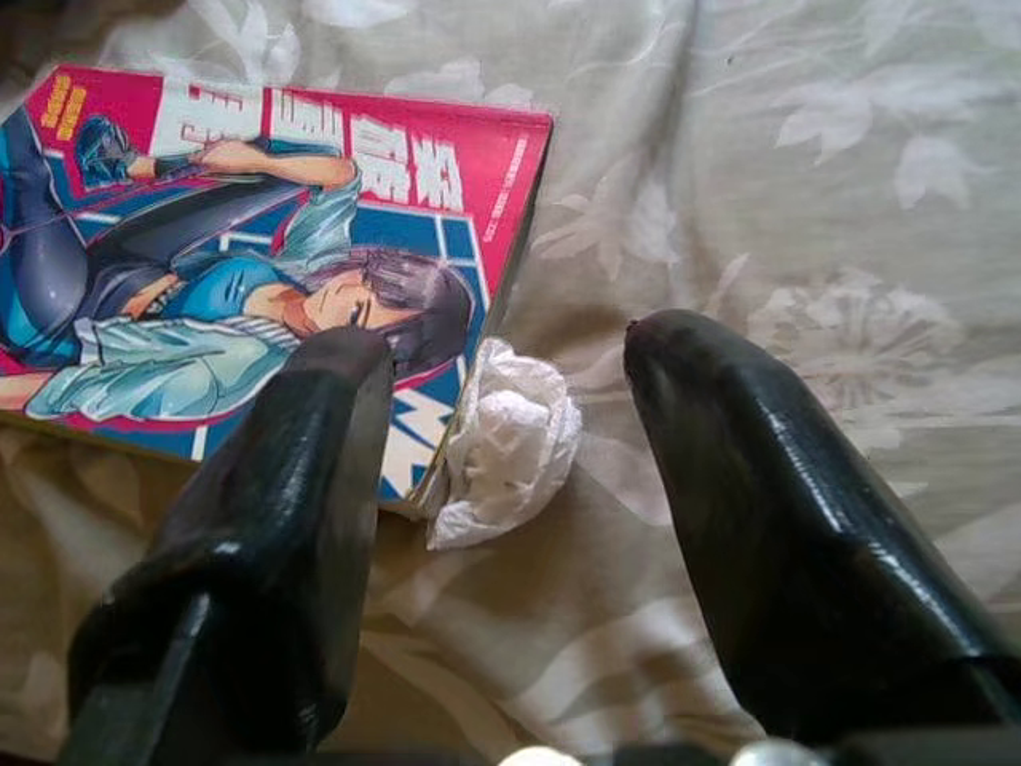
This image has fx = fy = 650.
Operator: How wide must the gripper open to fit around the white tissue near (x=512, y=446)? Answer in cm.
Robot: 3.1 centimeters wide.
Operator: what is distance of the white tissue near (x=512, y=446) to the camera
Answer in cm.
Robot: Depth: 16.2 centimeters.
Operator: The white tissue near (x=512, y=446) length? Answer in cm.
Robot: Maybe 5.0 centimeters.
Operator: Give the depth of the comic book near (x=197, y=224) relative to the camera. Answer in cm.
Robot: Its depth is about 20.9 centimeters.
